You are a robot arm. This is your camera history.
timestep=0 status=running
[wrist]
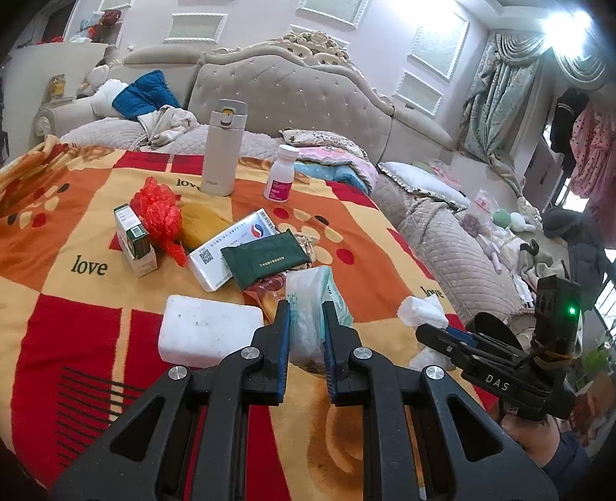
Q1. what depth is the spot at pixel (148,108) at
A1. 42.1 in

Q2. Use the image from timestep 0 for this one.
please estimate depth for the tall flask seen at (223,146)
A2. 13.8 in

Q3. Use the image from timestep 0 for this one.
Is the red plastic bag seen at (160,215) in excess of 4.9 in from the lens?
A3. yes

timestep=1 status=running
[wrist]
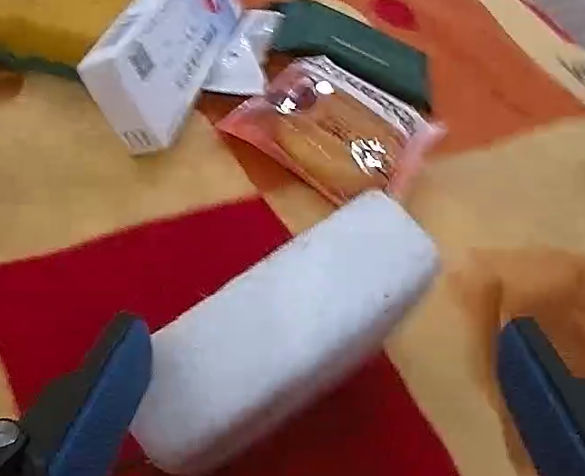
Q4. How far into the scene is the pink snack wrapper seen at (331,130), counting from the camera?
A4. 9.0 in

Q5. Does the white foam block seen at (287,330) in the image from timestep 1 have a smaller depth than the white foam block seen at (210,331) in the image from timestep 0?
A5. yes

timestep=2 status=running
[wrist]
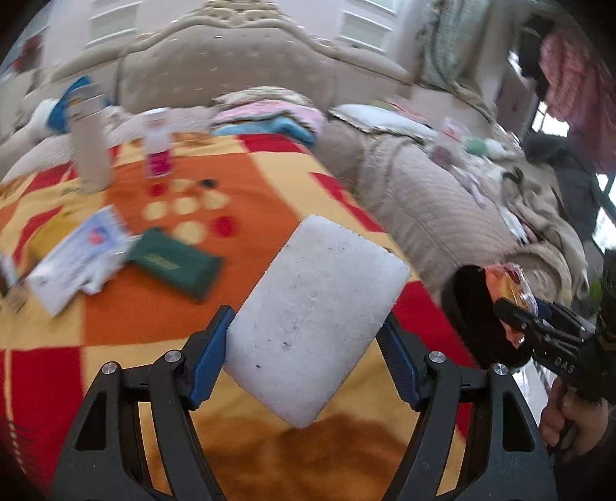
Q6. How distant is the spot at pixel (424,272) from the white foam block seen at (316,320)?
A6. 35.1 in

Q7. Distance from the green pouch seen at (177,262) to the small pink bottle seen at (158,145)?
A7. 8.6 in

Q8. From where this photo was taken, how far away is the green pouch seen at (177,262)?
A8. 7.5 in

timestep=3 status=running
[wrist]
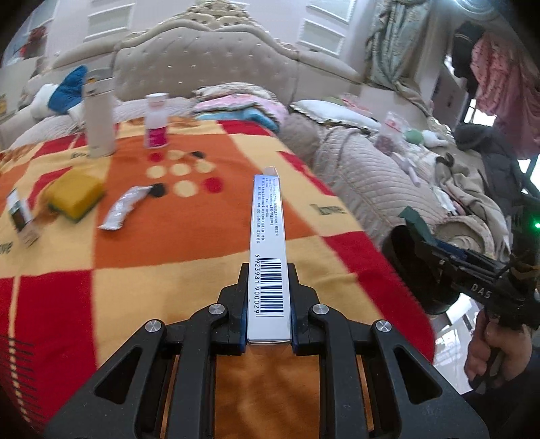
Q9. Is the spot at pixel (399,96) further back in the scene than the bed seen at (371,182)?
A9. yes

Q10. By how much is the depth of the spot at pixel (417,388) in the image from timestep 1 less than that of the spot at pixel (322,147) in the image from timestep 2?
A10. 32.9 in

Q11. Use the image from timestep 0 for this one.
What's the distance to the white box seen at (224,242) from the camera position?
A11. 9.8 in

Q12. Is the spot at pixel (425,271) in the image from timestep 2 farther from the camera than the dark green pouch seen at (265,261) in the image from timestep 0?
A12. yes

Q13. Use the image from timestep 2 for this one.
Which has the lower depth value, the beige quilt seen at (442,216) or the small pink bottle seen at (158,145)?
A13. the small pink bottle

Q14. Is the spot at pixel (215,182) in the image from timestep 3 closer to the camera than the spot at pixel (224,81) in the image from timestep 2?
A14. yes

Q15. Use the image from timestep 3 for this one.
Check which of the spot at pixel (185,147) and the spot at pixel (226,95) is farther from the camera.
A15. the spot at pixel (226,95)

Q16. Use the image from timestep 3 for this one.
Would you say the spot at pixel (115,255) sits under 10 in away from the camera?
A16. yes

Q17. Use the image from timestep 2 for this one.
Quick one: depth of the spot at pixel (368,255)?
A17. 3.9 in

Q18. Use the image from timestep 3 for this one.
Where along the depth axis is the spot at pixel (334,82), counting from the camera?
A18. 61.5 in

